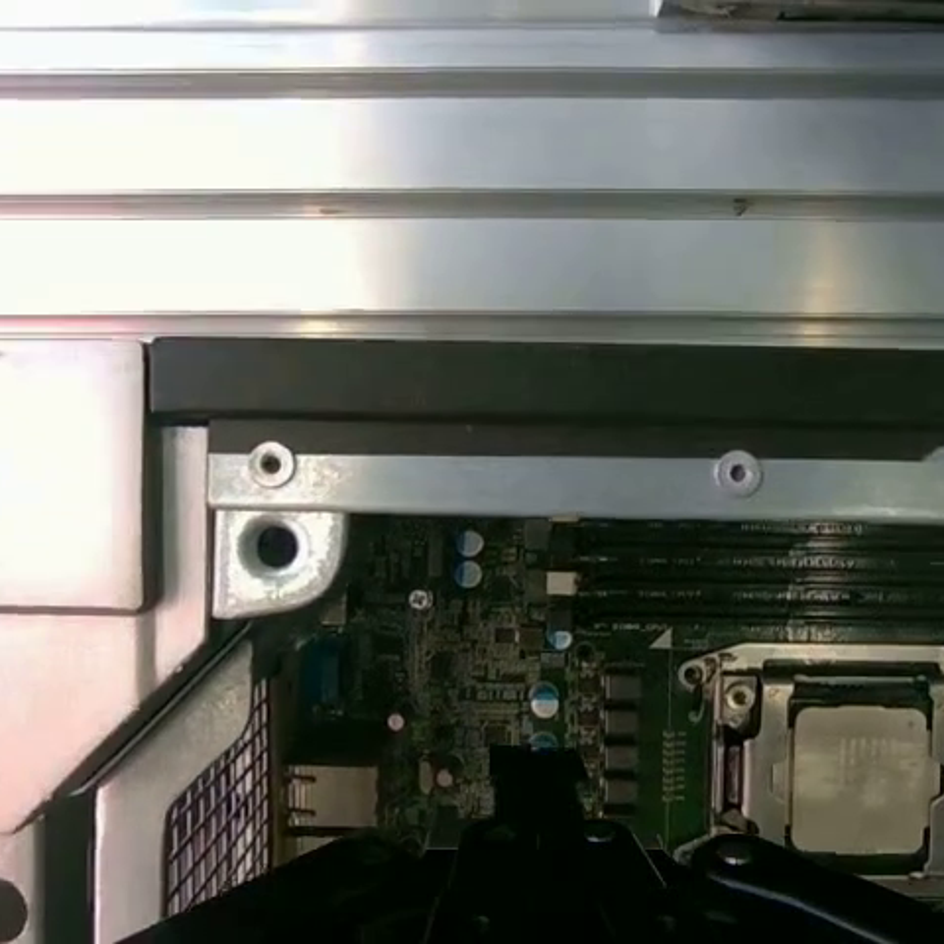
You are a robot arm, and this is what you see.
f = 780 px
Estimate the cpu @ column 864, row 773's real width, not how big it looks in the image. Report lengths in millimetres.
It measures about 44 mm.

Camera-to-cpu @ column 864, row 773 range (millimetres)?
Somewhere near 227 mm.

